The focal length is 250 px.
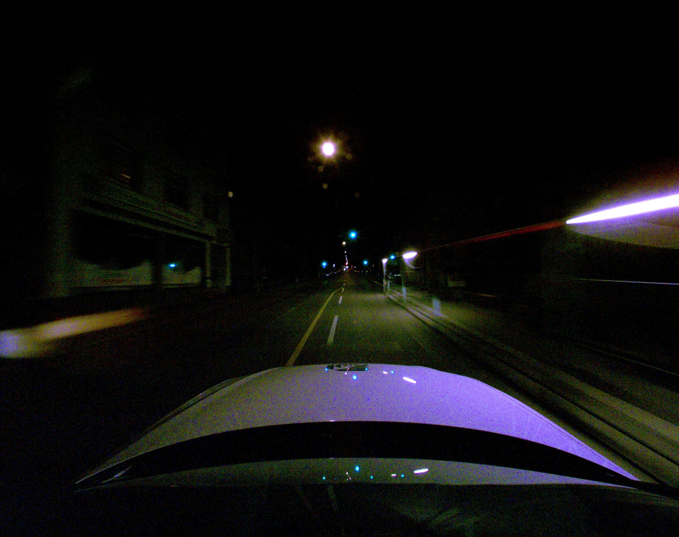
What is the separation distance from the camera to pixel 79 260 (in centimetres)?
781

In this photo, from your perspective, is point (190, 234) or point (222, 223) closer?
point (190, 234)

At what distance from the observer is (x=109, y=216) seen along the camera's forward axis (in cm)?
869

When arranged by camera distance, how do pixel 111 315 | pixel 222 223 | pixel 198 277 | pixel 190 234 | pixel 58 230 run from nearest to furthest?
pixel 58 230
pixel 111 315
pixel 190 234
pixel 198 277
pixel 222 223

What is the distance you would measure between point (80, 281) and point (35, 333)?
173 centimetres

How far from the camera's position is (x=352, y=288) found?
65.9 ft

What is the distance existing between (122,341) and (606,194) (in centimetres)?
3342

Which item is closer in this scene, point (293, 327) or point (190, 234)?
point (293, 327)

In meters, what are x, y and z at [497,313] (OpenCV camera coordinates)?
(4.66, 1.40, 7.71)

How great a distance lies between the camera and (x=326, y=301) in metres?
12.0

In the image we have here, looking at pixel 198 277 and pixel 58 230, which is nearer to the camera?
pixel 58 230

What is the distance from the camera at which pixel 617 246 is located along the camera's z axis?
16.2 metres

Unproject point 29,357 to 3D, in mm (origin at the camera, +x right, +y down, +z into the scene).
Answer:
(-6119, 1729, 4934)

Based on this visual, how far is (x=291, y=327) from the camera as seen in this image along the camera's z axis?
686 cm

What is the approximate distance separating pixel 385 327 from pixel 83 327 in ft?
29.0

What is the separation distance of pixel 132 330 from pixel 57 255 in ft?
9.61

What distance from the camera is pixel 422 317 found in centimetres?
780

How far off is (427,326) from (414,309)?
2.69 meters

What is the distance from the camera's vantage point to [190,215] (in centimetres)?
1301

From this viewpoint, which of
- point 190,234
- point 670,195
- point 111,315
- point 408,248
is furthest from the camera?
point 408,248

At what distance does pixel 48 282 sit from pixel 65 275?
1.24 feet

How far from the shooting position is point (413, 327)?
6.57 metres

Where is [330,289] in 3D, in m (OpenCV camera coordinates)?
(-1.06, 1.73, 19.81)
